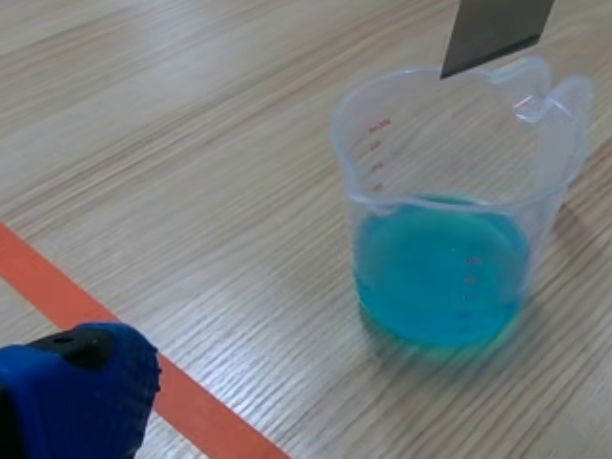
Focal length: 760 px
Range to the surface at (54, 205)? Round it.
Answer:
39cm
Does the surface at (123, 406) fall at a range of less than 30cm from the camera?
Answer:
yes
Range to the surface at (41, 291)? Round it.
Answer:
35cm
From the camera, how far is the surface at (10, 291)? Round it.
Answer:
35cm
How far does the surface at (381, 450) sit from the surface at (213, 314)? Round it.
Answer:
10cm
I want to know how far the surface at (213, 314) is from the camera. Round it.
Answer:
33cm
